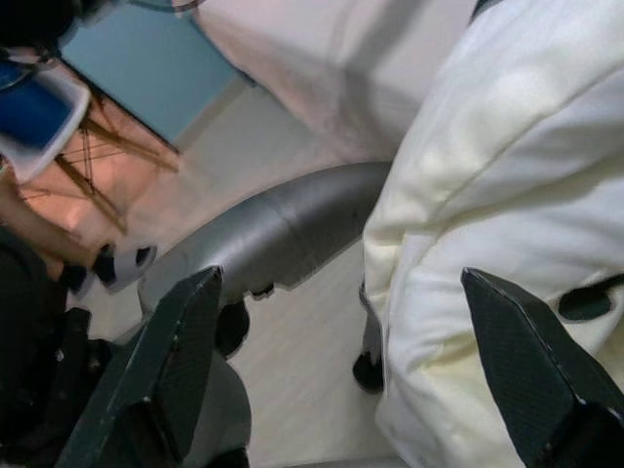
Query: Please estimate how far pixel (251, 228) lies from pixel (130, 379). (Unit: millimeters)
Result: 270
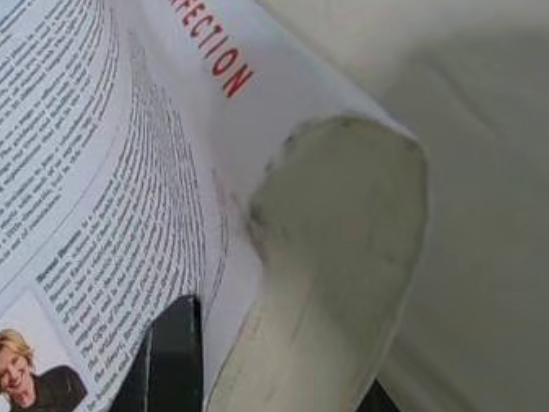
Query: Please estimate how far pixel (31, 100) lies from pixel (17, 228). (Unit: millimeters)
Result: 39
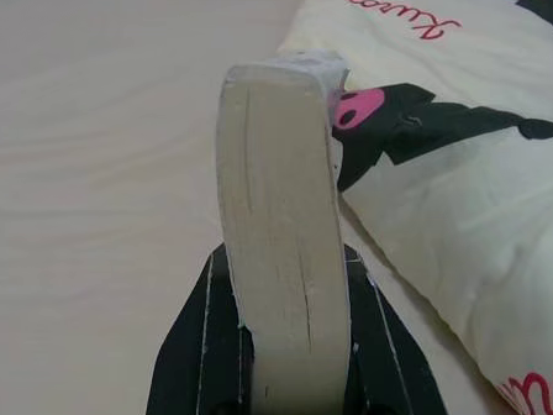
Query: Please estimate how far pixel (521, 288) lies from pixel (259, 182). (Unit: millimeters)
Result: 203
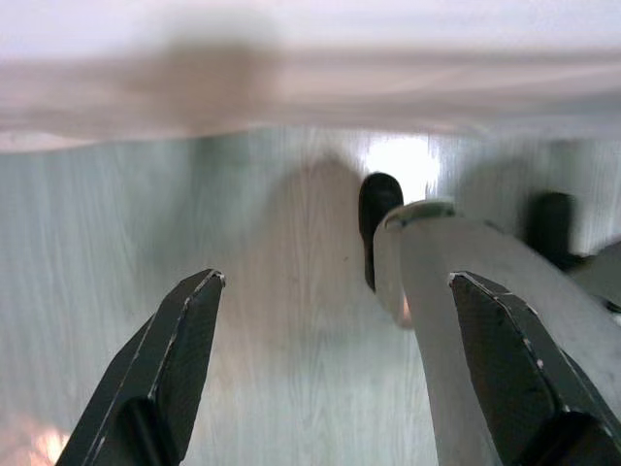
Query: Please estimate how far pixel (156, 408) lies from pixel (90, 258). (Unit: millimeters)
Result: 705
